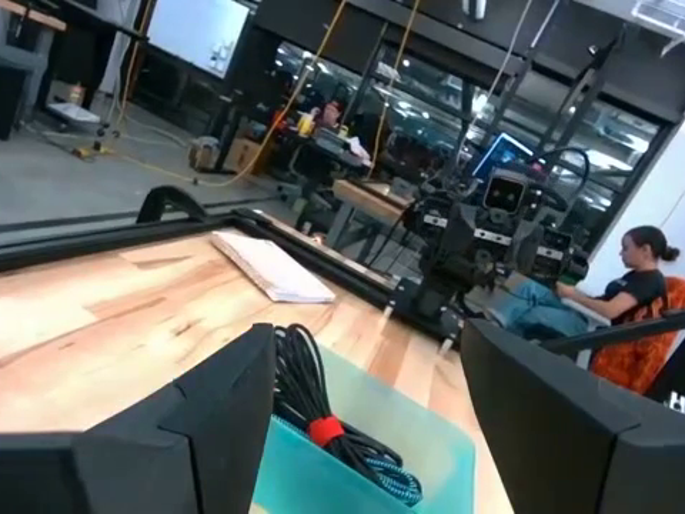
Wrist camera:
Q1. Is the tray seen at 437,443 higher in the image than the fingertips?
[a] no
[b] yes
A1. a

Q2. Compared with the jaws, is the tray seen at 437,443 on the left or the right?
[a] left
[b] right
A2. b

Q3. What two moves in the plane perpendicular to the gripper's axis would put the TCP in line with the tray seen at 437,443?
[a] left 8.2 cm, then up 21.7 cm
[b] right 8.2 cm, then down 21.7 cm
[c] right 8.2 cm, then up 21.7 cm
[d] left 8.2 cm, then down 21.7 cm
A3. b

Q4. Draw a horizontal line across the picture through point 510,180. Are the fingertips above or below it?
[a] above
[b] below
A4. b

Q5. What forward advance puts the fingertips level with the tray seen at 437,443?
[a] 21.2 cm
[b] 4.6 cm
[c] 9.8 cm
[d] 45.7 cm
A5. a

